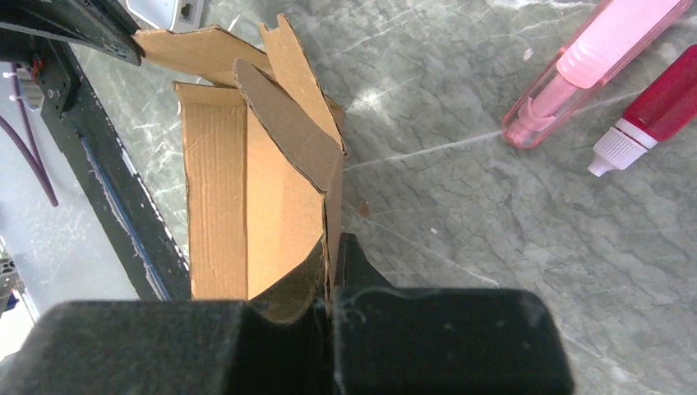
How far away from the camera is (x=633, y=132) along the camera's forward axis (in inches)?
5.78

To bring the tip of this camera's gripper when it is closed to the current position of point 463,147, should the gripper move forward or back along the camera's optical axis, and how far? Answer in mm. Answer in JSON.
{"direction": "forward", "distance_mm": 52}

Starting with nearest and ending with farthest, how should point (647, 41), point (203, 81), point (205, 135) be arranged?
point (647, 41)
point (205, 135)
point (203, 81)

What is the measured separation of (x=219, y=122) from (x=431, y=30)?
6.32 inches

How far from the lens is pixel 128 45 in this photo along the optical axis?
7.22 inches

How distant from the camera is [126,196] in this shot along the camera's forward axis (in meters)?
0.403

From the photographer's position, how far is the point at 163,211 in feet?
1.218

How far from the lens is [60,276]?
0.554 meters

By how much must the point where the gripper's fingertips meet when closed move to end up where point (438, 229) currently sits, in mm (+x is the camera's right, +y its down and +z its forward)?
(57, 2, 68)

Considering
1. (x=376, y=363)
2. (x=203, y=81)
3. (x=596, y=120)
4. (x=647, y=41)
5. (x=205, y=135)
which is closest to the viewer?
(x=376, y=363)

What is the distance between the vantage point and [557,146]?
17.7 cm

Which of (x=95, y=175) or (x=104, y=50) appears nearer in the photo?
(x=104, y=50)

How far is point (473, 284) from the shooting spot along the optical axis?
8.39 inches

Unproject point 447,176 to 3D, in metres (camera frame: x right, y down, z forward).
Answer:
(0.054, -0.011, 0.208)

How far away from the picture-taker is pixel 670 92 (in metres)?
0.140

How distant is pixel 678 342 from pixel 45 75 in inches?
24.78

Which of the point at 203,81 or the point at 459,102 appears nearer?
the point at 459,102

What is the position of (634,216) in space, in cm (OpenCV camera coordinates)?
(13.2, 1.0, 16.6)

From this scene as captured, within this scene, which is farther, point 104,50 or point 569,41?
point 104,50

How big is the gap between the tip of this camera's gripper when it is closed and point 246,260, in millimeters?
180

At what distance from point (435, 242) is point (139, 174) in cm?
33.0

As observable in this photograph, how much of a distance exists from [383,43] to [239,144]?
0.437 ft

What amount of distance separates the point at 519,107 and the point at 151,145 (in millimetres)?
342

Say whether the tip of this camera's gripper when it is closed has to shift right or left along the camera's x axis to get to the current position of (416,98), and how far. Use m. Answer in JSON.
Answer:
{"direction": "right", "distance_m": 0.042}

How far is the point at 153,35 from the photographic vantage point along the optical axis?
0.176 m

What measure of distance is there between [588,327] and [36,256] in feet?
2.546

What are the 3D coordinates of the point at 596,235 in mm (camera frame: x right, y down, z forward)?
(120, 20, 175)
